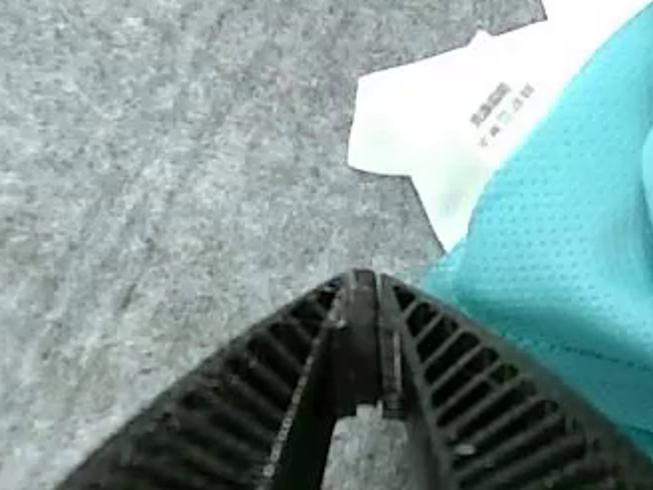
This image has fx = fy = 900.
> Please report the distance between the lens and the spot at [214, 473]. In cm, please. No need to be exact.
9 cm
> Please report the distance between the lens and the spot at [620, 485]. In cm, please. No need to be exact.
9 cm
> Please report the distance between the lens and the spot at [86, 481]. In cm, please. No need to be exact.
9 cm
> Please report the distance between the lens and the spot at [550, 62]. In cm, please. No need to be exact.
15 cm
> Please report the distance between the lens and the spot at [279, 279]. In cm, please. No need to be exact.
15 cm
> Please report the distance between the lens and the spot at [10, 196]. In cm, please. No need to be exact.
16 cm
